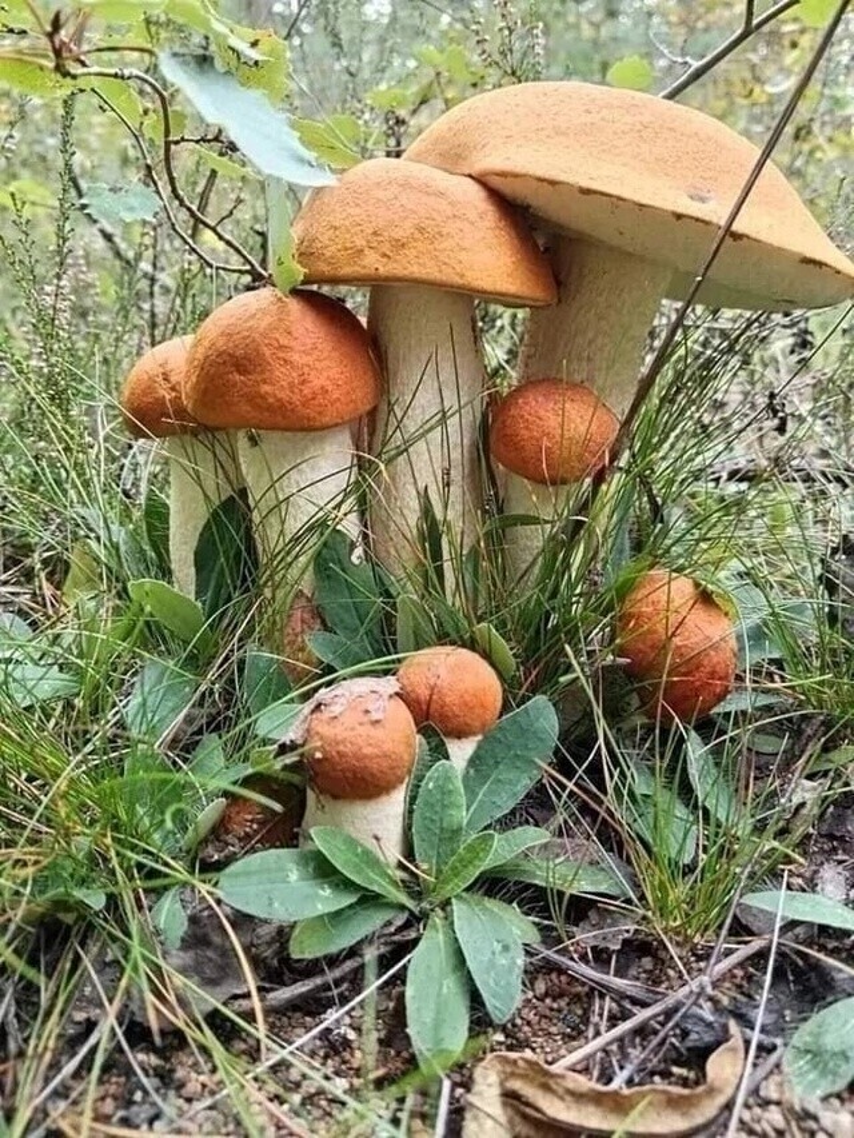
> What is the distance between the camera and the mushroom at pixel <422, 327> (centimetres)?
about 51.1 centimetres
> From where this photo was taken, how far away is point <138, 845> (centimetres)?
about 42.7 centimetres
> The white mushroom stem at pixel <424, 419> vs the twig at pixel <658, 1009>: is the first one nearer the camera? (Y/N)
N
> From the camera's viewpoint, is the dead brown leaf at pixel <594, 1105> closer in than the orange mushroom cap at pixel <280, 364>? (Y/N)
Y
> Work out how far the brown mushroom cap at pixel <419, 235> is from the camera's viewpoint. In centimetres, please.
about 46.1 centimetres
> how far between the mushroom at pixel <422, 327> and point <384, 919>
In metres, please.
about 0.197 metres
